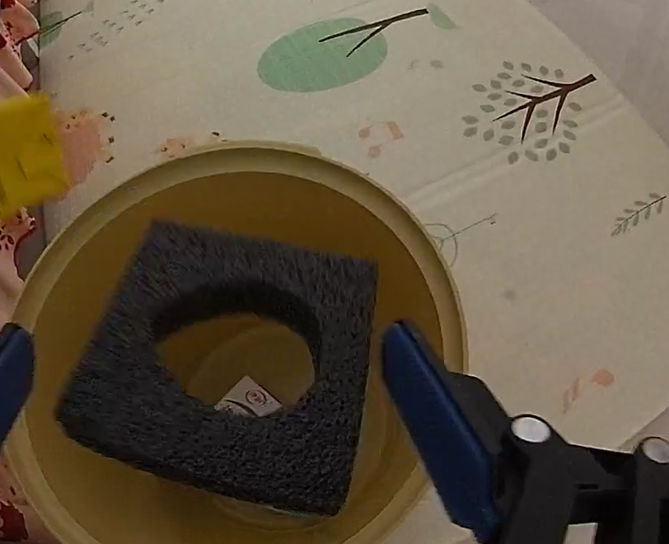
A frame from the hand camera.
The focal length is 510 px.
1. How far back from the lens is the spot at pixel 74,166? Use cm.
68.4 cm
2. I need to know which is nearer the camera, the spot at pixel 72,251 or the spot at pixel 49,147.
The spot at pixel 49,147
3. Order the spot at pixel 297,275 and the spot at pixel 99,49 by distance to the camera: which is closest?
The spot at pixel 297,275
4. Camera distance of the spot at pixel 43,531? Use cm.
31.5 cm
